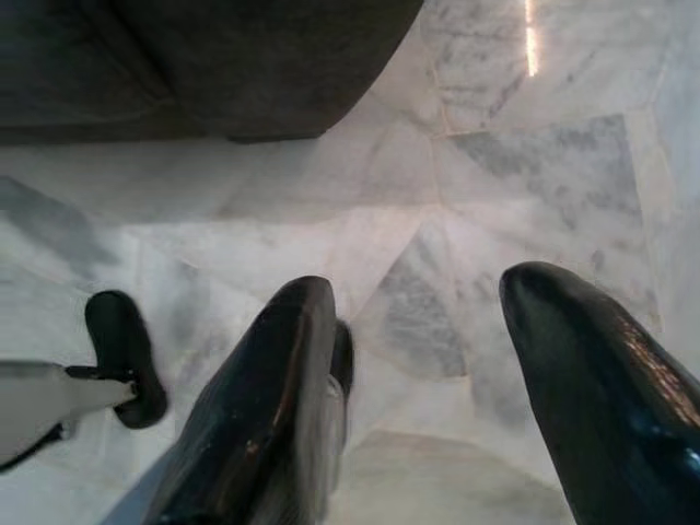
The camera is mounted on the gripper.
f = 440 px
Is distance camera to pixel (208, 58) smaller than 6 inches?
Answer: no
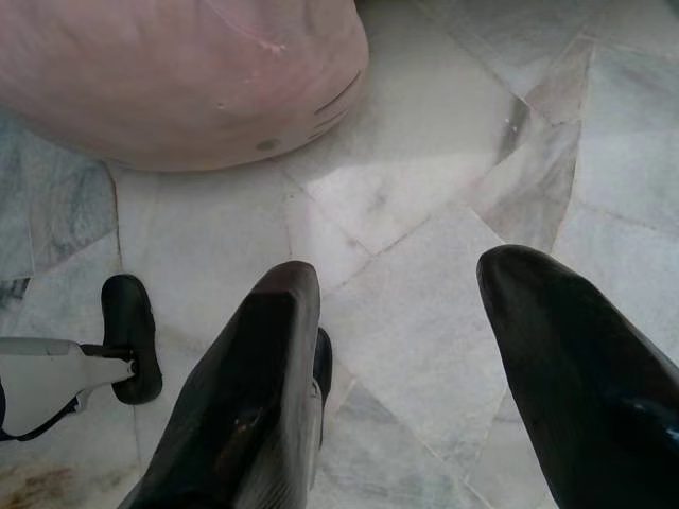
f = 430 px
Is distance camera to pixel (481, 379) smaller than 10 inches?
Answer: no
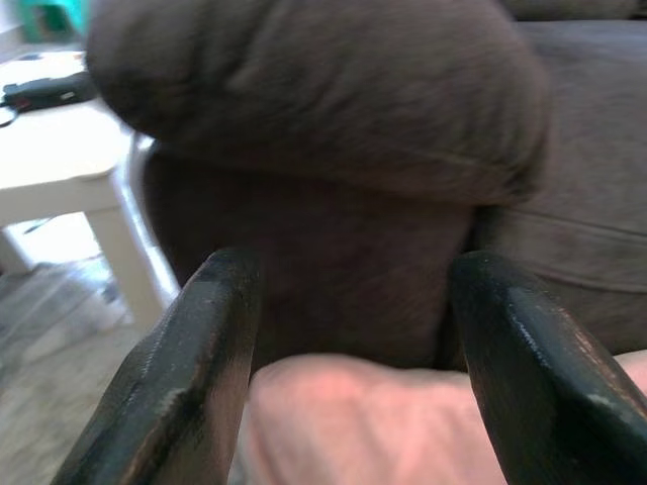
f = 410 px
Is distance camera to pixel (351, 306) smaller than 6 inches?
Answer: no
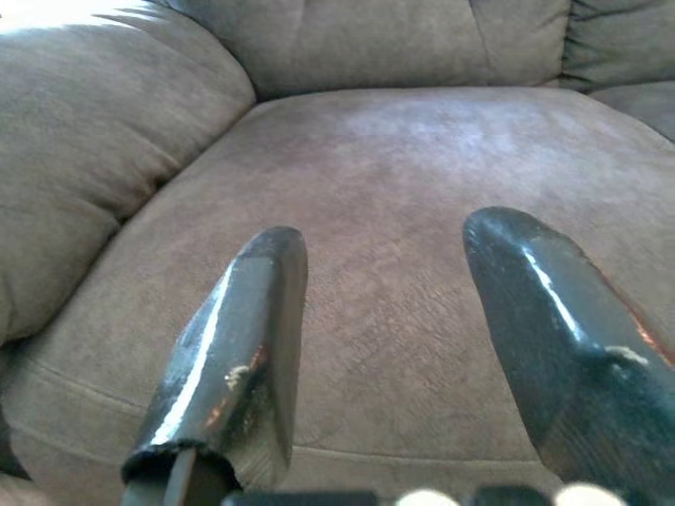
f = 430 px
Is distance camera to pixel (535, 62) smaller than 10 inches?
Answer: no
